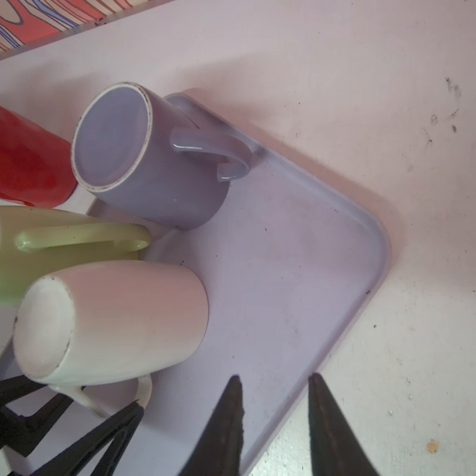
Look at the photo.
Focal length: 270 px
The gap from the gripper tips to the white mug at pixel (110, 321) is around 0.112 m.
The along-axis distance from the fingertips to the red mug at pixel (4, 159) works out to 0.196 m.
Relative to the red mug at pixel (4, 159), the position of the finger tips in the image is lower.
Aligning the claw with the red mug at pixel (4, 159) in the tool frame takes 0.247 m to the left and 0.036 m up.
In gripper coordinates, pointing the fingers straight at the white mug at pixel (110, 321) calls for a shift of 0.092 m to the left and 0.024 m down.
